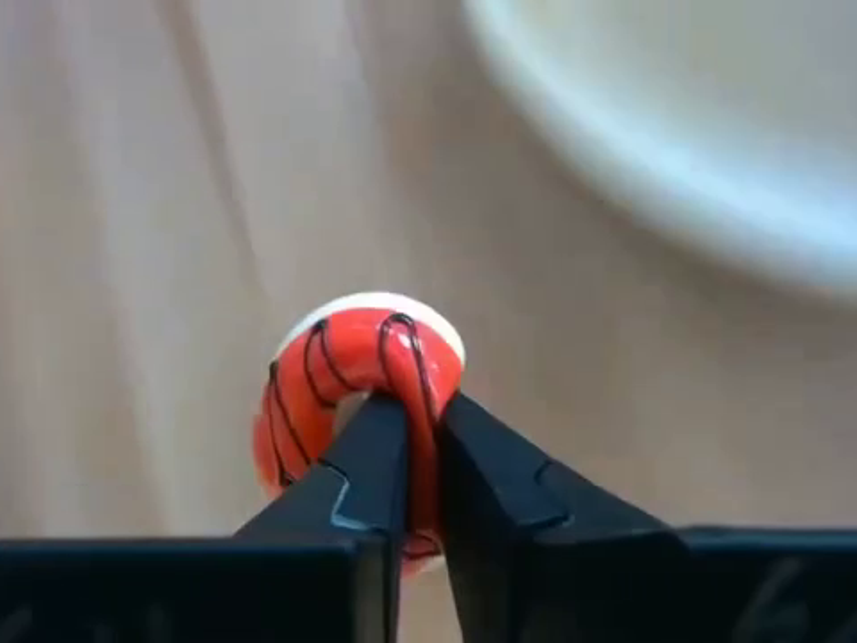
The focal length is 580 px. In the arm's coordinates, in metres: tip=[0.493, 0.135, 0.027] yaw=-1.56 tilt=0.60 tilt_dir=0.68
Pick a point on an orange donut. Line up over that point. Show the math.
Orange donut: pixel (357, 384)
Where the gripper would land: (460, 415)
Error right in the image: about -0.007 m
Error up in the image: about 0.007 m
Image right, in the arm's axes = (cos(yaw), sin(yaw)) = (cos(-1.56), sin(-1.56)) = (0.011, -1.000)
Image up, in the arm's axes = (-sin(yaw), cos(yaw)) = (1.000, 0.011)
Move = error right * image right + error up * image up = -0.007 * (0.011, -1.000) + 0.007 * (1.000, 0.011) = (0.007, 0.007) m
New position = tip + move = (0.493, 0.135) + (0.007, 0.007) = (0.500, 0.142) m
Distance to move = sqrt(0.007^2 + 0.007^2) = 0.010 m
Lined up before the move (within 0.02 m)? 0.010 < 0.02, so yes
